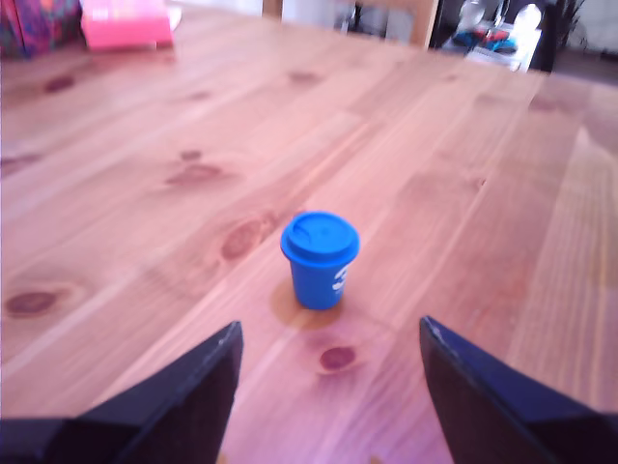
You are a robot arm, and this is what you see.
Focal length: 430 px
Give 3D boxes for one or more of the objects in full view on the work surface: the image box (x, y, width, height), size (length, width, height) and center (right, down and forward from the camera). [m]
1. blue toy cup: [281, 212, 79, 98], [0.032, 0.030, 0.042], [0.005, 0.017, 0.208] m

